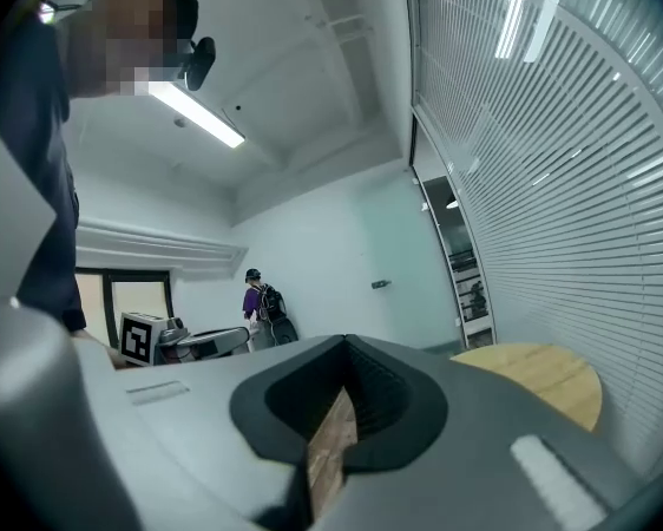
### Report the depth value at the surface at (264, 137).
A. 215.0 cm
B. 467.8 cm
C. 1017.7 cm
A. 215.0 cm

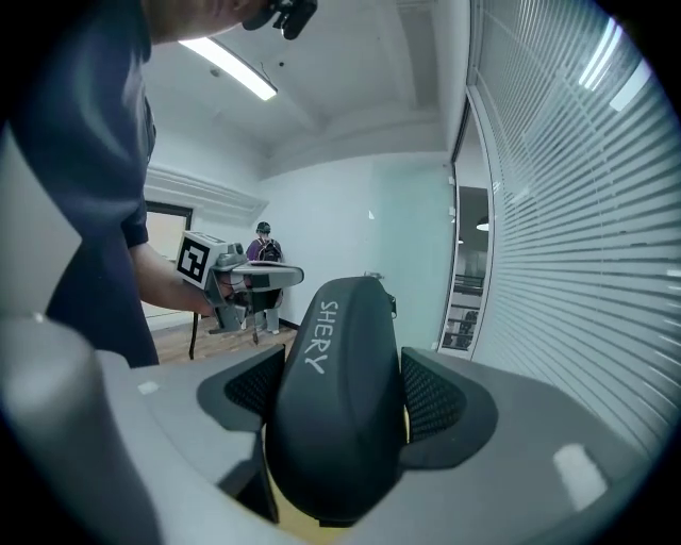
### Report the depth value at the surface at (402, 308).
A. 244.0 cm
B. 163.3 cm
B. 163.3 cm

